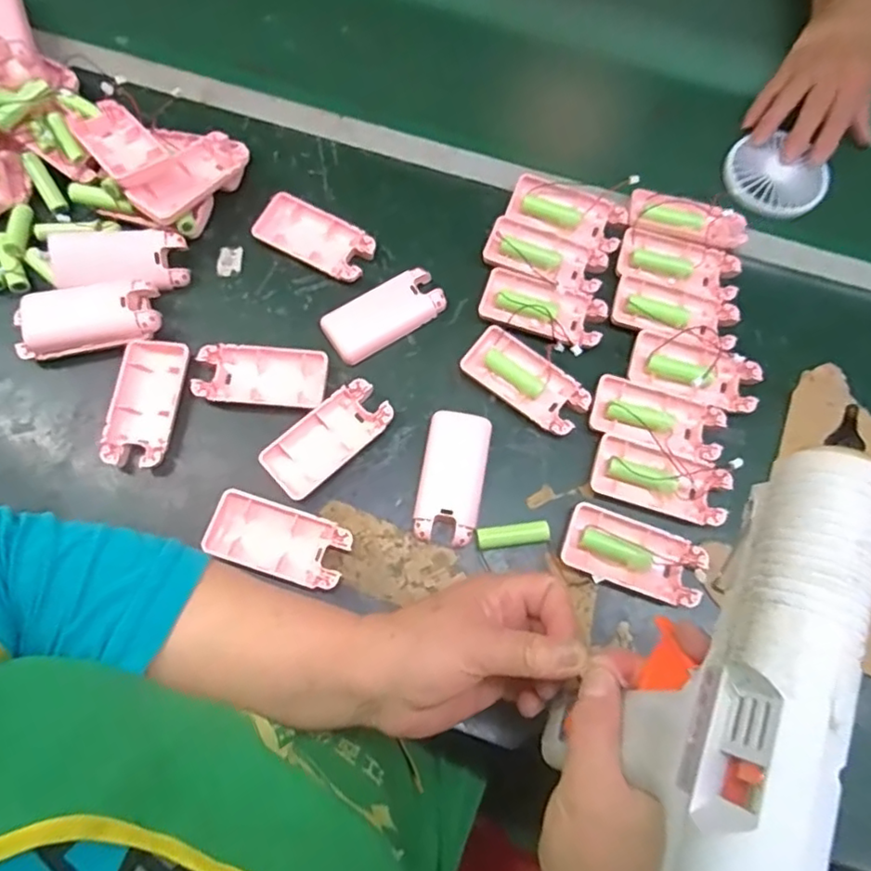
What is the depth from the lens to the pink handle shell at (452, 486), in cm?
41.9
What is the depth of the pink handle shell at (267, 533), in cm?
40.6
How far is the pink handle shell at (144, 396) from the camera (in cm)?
43.6
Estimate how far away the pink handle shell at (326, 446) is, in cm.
42.7
